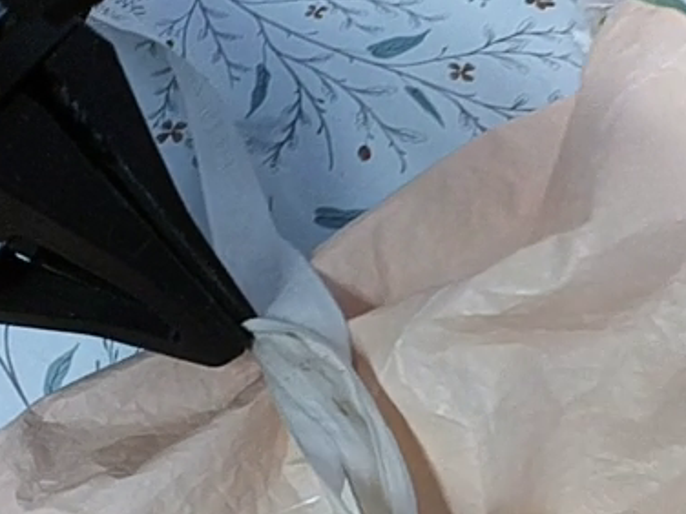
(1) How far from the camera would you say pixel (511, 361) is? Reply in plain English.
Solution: From where the picture was taken, pixel (511, 361) is about 5 inches away.
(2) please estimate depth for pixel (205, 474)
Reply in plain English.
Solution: Pixel (205, 474) appears at a camera distance of 5 inches.
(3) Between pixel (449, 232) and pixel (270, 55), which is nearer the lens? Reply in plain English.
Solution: Comparing how far pixel (270, 55) and pixel (449, 232) are from the camera, the nearer is pixel (449, 232).
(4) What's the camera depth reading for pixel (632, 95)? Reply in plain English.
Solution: In camera coordinates, pixel (632, 95) has a depth of 5 inches.
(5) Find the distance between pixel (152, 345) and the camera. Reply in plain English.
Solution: Pixel (152, 345) lies at roughly 6 inches from the camera.
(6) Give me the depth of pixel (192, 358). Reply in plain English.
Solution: Pixel (192, 358) appears at a camera distance of 6 inches.
